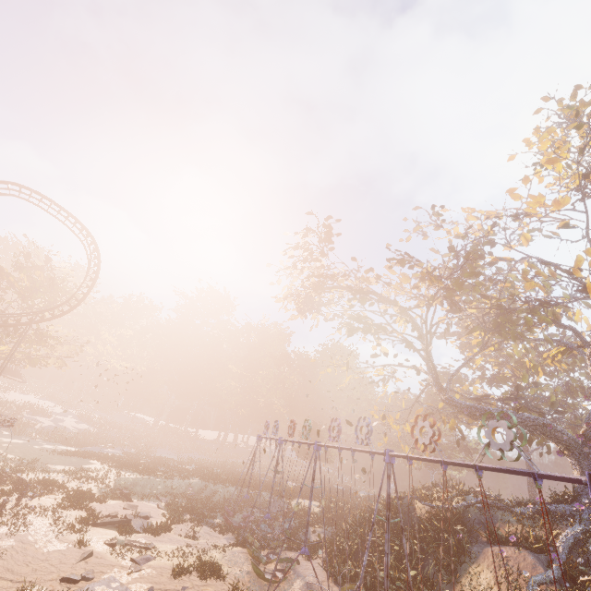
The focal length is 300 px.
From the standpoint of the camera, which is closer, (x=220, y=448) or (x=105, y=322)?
(x=105, y=322)

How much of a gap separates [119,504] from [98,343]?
49246 mm

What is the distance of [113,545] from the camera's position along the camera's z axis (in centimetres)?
1427

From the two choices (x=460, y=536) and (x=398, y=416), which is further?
(x=398, y=416)

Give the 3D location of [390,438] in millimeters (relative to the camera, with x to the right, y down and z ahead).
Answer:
(18408, 27747, 57469)

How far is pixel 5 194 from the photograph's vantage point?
29.1 meters

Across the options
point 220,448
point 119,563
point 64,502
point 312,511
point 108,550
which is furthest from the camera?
point 220,448

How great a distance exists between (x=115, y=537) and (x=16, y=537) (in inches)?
163

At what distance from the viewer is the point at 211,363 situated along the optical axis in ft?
228

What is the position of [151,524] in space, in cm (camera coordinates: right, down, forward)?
(-838, 1334, 1725)

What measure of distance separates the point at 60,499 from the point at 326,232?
84.8 feet

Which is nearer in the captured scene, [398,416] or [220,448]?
[398,416]

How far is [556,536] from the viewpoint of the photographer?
13602 millimetres

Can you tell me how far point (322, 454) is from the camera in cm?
4597

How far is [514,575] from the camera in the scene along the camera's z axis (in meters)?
12.7

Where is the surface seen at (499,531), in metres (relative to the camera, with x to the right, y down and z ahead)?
(10.26, 11.89, 14.89)

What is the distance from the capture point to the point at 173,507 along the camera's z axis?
2238 cm

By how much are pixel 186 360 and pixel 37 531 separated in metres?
58.9

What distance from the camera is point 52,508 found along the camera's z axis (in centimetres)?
1650

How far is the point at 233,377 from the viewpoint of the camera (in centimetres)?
7556

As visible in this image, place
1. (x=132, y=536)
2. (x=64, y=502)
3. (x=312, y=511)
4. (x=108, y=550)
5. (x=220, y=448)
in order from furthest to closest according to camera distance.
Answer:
(x=220, y=448)
(x=312, y=511)
(x=64, y=502)
(x=132, y=536)
(x=108, y=550)

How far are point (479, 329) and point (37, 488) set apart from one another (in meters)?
31.7

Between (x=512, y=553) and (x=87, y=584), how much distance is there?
18.0 m
